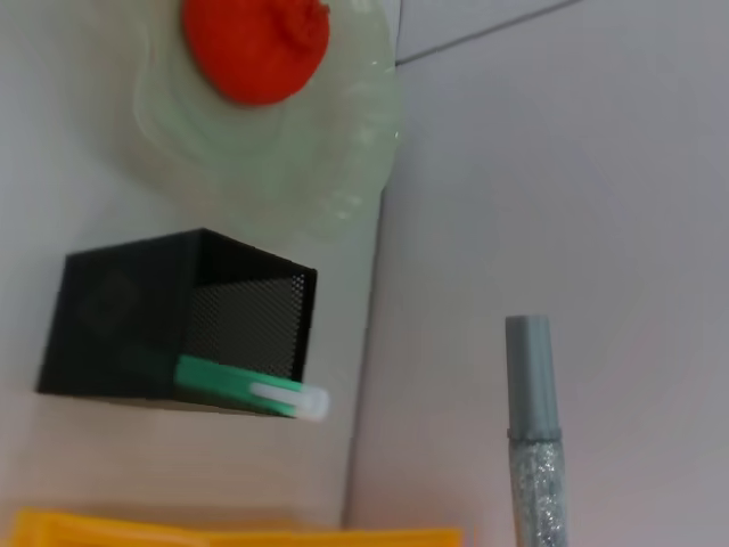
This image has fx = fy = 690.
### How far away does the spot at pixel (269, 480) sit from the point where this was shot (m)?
around 0.444 m

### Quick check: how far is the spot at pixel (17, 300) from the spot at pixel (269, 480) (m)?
around 0.194 m

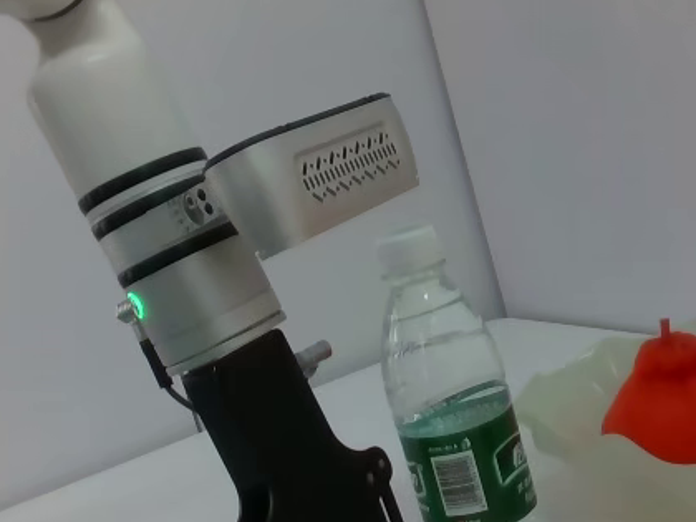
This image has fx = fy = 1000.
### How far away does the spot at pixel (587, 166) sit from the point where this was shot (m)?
around 0.850 m

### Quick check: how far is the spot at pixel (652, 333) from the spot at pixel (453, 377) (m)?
around 0.416 m

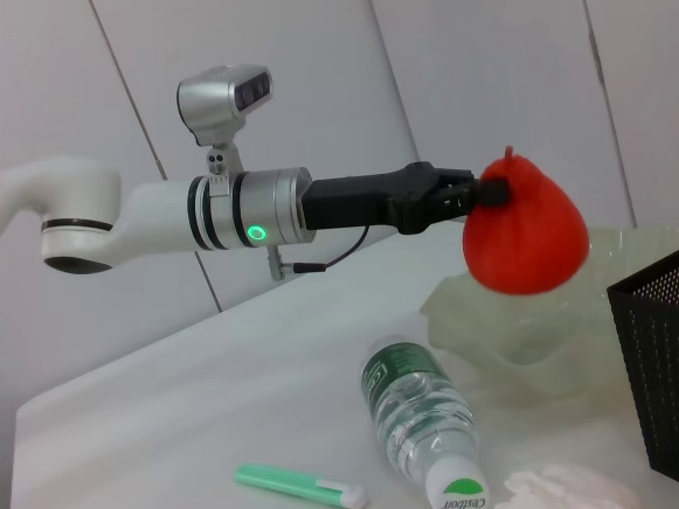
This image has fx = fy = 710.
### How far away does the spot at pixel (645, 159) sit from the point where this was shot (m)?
around 0.624 m

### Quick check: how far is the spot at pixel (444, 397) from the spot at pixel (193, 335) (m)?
around 0.508 m

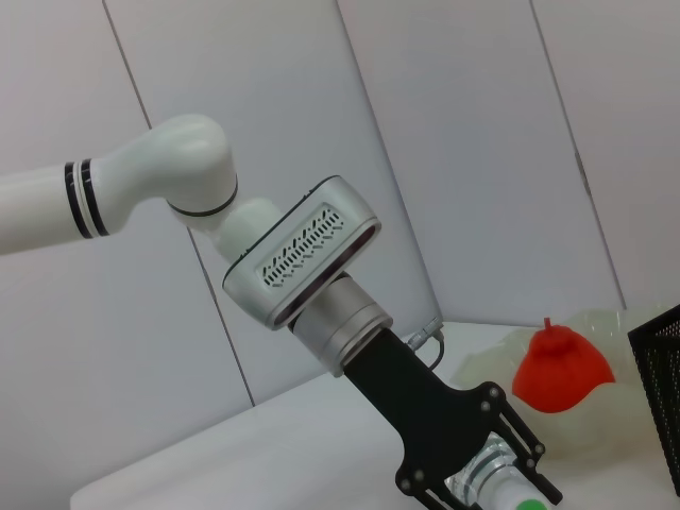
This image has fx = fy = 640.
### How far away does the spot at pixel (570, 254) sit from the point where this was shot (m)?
around 0.756 m

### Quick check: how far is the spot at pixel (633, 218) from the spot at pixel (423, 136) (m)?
around 0.363 m

